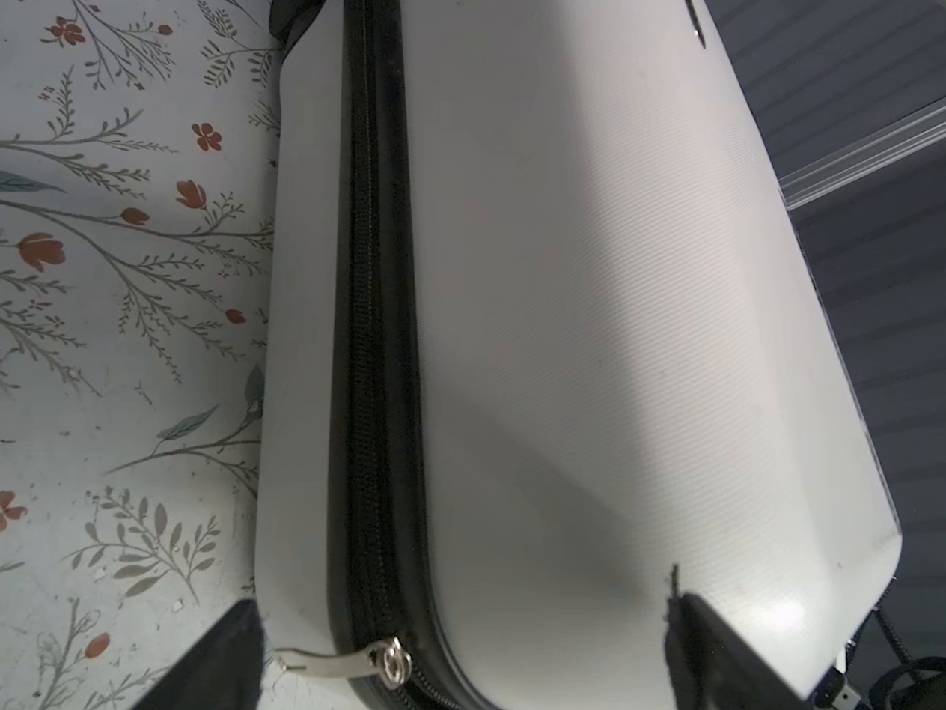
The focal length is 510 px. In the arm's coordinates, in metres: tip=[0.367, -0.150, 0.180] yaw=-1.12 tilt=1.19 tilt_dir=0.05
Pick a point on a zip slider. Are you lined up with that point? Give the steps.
Zip slider: pixel (382, 659)
Where the gripper would land if lowered vertically: (155, 656)
Error right in the image ≈ 0.025 m
Error up in the image ≈ -0.003 m
Image right, in the arm's axes = (cos(yaw), sin(yaw)) = (cos(-1.12), sin(-1.12)) = (0.436, -0.900)
Image up, in the arm's axes = (-sin(yaw), cos(yaw)) = (0.900, 0.436)
Move = error right × image right + error up × image up = 0.025 × (0.436, -0.900) + (-0.003) × (0.900, 0.436) = (0.008, -0.024) m
New position = tip + move = (0.367, -0.150) + (0.008, -0.024) = (0.375, -0.174) m
Length of the move = √(0.008² + (-0.024)²) = 0.025 m
Lined up (within 0.02 m)? 0.025 ≥ 0.02, so no
